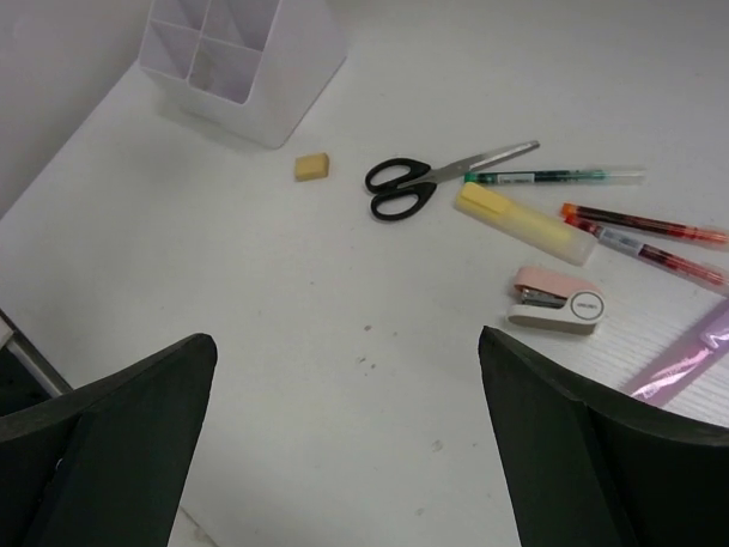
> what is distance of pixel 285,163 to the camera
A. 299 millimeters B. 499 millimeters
B
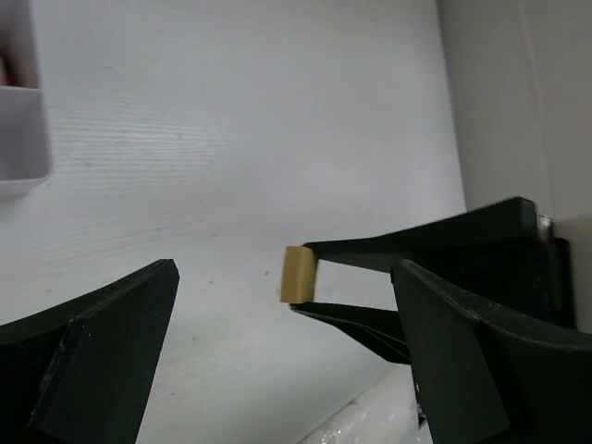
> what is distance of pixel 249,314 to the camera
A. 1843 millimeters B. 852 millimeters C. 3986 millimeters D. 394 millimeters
D
